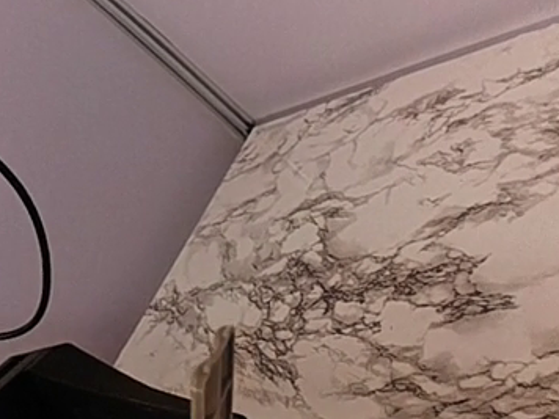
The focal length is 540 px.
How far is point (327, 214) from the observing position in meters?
0.609

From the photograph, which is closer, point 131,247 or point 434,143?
point 434,143

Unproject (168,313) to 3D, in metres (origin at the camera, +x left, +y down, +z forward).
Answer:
(0.147, 0.141, 0.714)

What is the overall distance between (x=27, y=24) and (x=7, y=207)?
30.1 centimetres

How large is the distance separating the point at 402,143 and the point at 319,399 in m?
0.292

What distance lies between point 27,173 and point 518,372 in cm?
69.1

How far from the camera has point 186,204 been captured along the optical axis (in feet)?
2.989

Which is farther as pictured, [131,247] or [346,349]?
[131,247]

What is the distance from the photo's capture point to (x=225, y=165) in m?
0.977

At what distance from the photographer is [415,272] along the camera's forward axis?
45.7 cm

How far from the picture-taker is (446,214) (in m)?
0.473

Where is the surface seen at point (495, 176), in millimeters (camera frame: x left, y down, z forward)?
(-192, -27, 456)

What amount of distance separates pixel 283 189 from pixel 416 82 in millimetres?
221

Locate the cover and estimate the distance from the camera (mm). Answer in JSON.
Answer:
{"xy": [212, 389], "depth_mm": 93}

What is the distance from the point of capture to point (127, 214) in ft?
2.749

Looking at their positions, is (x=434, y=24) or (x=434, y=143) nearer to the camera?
(x=434, y=143)

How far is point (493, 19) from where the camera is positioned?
0.583 meters

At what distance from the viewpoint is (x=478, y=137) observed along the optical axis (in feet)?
1.649
